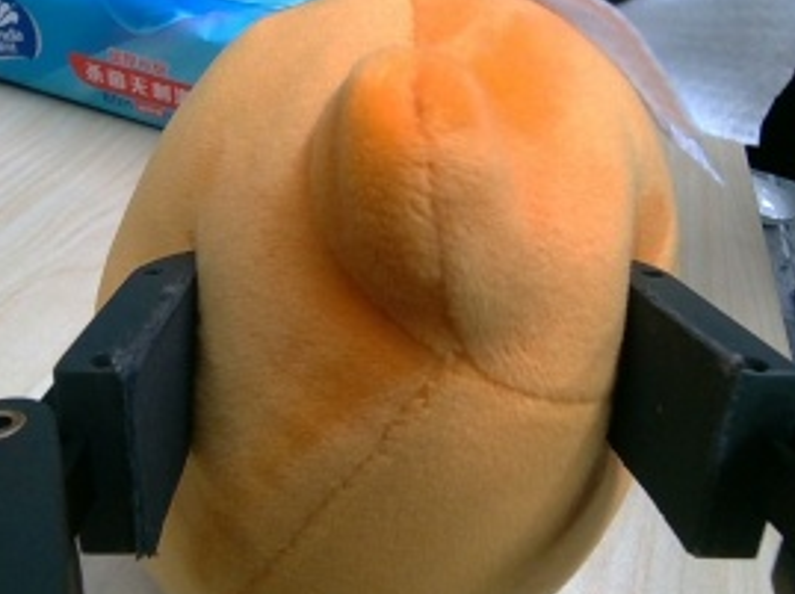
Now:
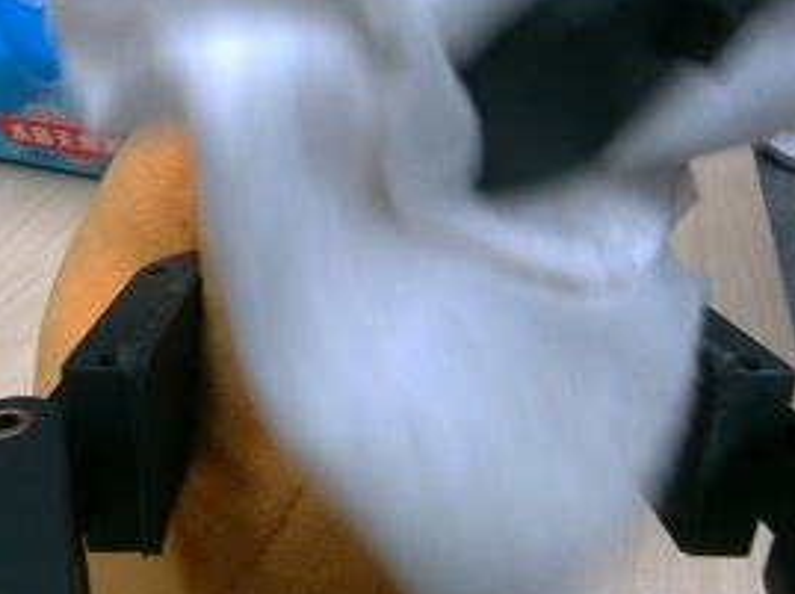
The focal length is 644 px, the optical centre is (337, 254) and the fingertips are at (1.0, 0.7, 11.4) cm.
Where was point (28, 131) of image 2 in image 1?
[103, 73]
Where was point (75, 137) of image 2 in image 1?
[150, 84]
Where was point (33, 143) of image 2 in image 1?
[106, 85]
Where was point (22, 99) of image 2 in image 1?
[104, 41]
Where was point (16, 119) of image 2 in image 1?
[93, 60]
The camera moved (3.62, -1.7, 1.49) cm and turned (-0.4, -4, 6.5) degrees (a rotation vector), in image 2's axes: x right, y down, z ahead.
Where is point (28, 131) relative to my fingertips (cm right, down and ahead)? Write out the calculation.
Same point in image 1: (103, 73)
Lens distortion: small
With the camera's turn undone = (103, 73) rotated by (0.4, 4, -6.5) degrees = (134, 97)
Shift in x = 134 - 28 = 106 px
Pixels from centre = 134 - 337 = -203 px
Depth = (focal length × move right - pixels from centre × move ahead) / shift = (644 × 3.62 - (-203) × 1.49) / 106 = (2331.28 - (-302.47)) / 106 = 2633.75 / 106 = 24.8 cm
Right of the camera = (x - centre x) × depth / focal length = (28 - 337) × 24.8 / 644 = -11.9 cm
Down from the camera = (y - centre y) × depth / focal length = (131 - 254) × 24.8 / 644 = -4.7 cm
From the fingertips = (right, down, depth) - fingertips = (-11.9, -4.7, 24.8) - (1.0, 0.7, 11.4) = (-12.9, -5.4, 13.4) cm
Would the fingertips close on that exact spot? no
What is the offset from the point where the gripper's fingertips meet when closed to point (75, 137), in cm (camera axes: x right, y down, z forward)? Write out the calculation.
Same point in image 1: (150, 84)
Lens distortion: small
With the camera's turn undone = (150, 84) rotated by (0.4, 4, -6.5) degrees = (180, 102)
Shift in x = 180 - 75 = 105 px
Pixels from centre = 180 - 337 = -157 px
Depth = (focal length × move right - pixels from centre × move ahead) / shift = (644 × 3.62 - (-157) × 1.49) / 105 = (2331.28 - (-233.93)) / 105 = 2565.21 / 105 = 24.4 cm
Right of the camera = (x - centre x) × depth / focal length = (75 - 337) × 24.4 / 644 = -9.9 cm
Down from the camera = (y - centre y) × depth / focal length = (137 - 254) × 24.4 / 644 = -4.4 cm
From the fingertips = (right, down, depth) - fingertips = (-9.9, -4.4, 24.4) - (1.0, 0.7, 11.4) = (-10.9, -5.1, 13.0) cm
Would the fingertips close on that exact spot? no
